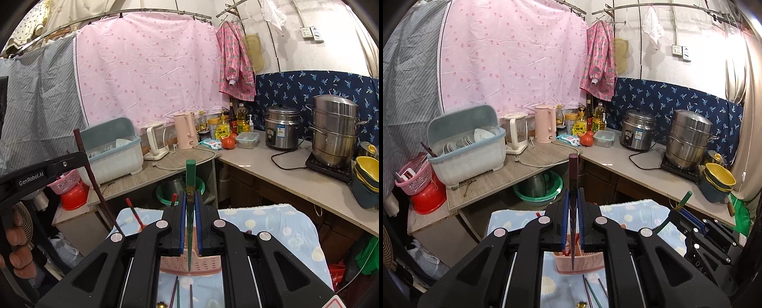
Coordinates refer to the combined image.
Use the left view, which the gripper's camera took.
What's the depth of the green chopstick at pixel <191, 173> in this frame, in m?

0.109 meters

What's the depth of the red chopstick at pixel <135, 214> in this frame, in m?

0.323 meters

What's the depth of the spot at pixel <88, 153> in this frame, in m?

0.786 meters

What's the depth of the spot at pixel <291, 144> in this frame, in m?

0.774 meters

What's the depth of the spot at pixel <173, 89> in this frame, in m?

1.014 meters

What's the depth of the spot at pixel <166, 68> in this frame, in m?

0.929 meters

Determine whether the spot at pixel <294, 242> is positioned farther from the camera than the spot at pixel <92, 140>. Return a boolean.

false

